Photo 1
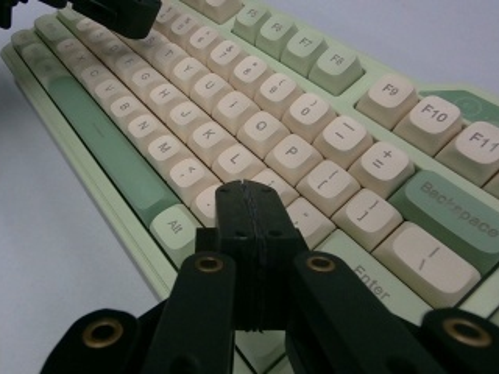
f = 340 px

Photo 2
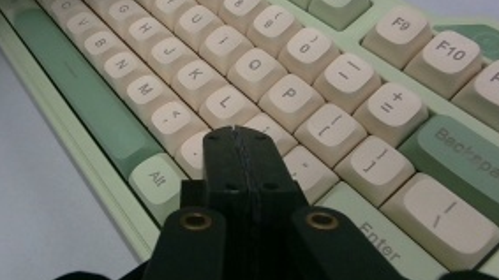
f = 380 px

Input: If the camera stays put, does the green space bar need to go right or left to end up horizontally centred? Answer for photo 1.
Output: Right.
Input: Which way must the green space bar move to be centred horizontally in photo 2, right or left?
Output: Right.
